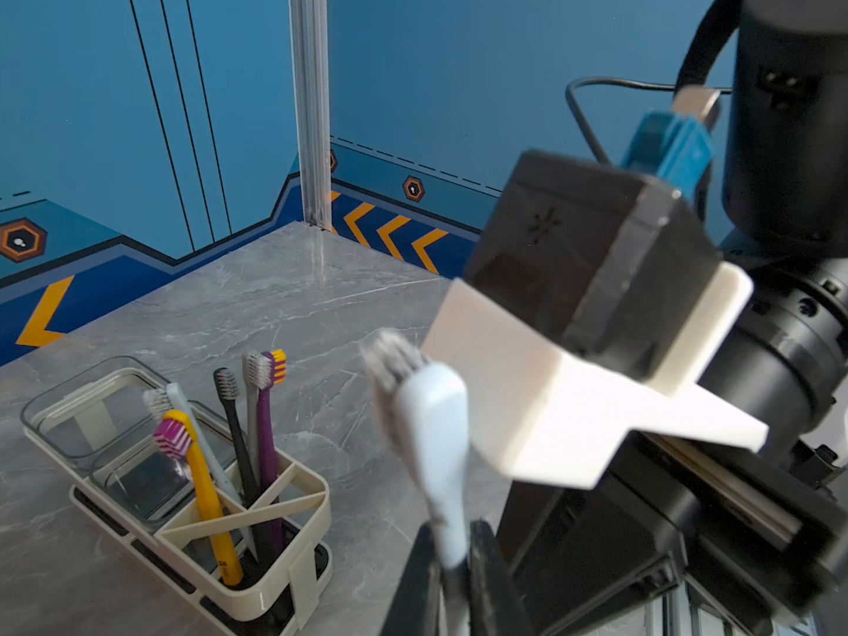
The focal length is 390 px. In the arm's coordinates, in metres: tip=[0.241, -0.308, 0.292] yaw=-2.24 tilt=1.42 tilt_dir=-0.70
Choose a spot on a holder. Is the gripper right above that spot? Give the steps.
Holder: pixel (305, 575)
Going straight down, the gripper lands at: (458, 542)
Offset right in the picture ≈ -0.071 m
Offset up in the picture ≈ 0.078 m, ignoring height (the point only appears below the landing spot because of the viewpoint)
Picture right, in the arm's axes = (cos(yaw), sin(yaw)) = (cos(-2.24), sin(-2.24)) = (-0.620, -0.784)
Picture up, in the arm's axes = (-sin(yaw), cos(yaw)) = (0.784, -0.620)
Move = offset right · picture right + offset up · picture up = -0.071 · (-0.620, -0.784) + 0.078 · (0.784, -0.620) = (0.105, 0.007) m
Target = tip + move = (0.241, -0.308) + (0.105, 0.007) = (0.346, -0.301) m
Distance to move = √(0.105² + 0.007²) = 0.105 m
Lined up (within 0.02 m)? 0.105 ≥ 0.02, so no
